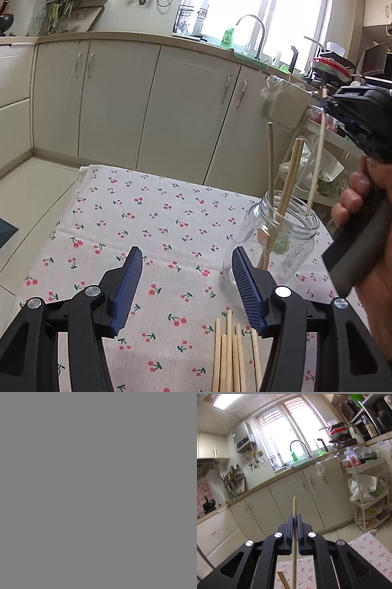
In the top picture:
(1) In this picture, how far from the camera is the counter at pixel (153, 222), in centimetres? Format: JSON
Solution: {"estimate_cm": 29.6}
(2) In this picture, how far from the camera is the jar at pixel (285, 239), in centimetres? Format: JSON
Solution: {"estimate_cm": 17.5}
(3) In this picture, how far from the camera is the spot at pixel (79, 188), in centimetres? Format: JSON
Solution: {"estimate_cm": 32.5}
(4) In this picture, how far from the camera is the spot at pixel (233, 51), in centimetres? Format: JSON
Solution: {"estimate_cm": 74.9}
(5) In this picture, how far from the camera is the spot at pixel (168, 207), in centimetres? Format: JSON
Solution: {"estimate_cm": 33.3}
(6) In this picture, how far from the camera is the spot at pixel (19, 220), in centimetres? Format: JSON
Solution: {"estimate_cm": 66.0}
